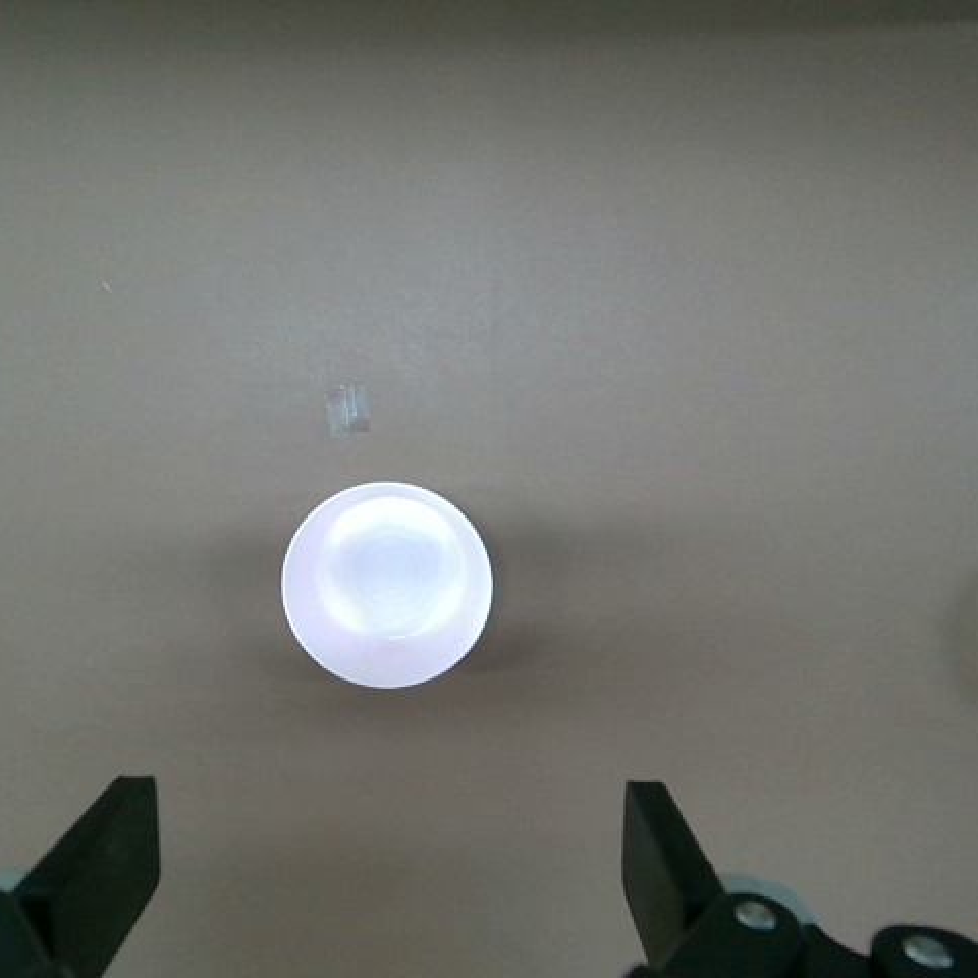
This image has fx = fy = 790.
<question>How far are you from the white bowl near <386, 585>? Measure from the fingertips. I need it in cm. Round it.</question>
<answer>Something like 33 cm.</answer>
